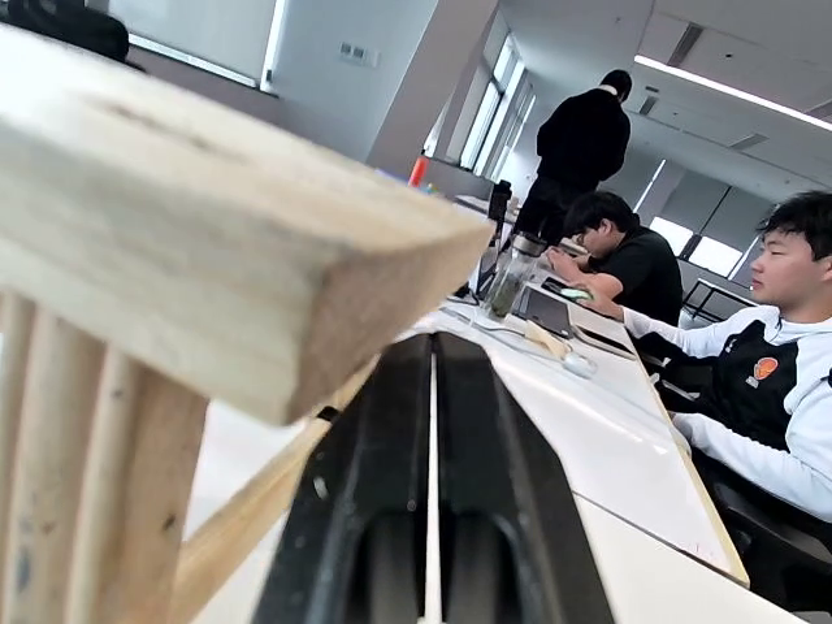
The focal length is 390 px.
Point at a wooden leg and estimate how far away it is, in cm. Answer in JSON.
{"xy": [148, 419], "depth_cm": 6.5}
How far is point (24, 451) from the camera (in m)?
0.062
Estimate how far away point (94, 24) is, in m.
1.282
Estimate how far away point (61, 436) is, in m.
0.062
